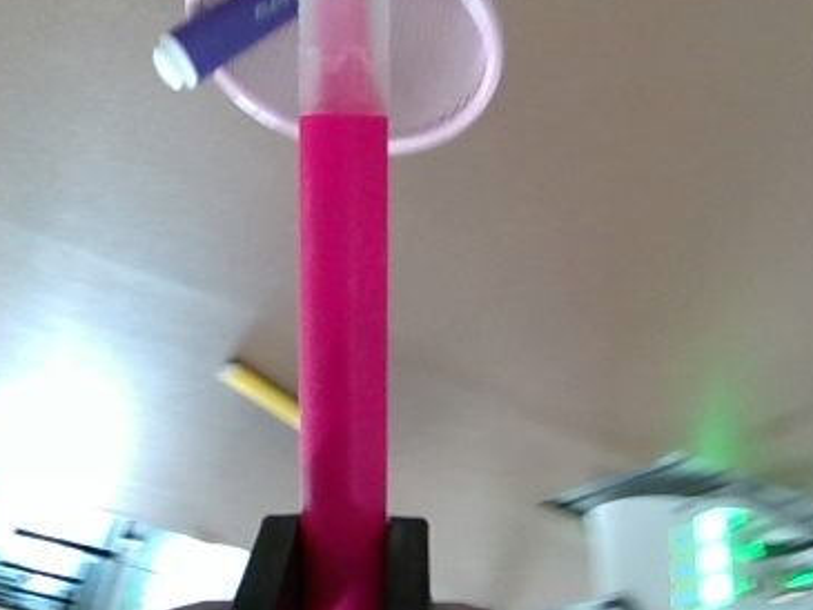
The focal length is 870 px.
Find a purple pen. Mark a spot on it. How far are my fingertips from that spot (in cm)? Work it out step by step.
Where the fingertips would meet: pixel (349, 570), depth ≈ 16.4 cm
Purple pen: pixel (250, 14), depth ≈ 23.4 cm
Ahead = object depth - fingertip depth = 23.4 - 16.4 = 7.0 cm
Right of the fingertips ≈ -3.2 cm
Down from the fingertips ≈ -12.6 cm
Distance = sqrt(ahead^2 + right^2 + down^2) = sqrt(7.0^2 + (-3.2)^2 + (-12.6)^2) = 14.8 cm
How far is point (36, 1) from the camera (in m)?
0.384
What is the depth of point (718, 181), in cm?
40.5
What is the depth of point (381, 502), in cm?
14.7
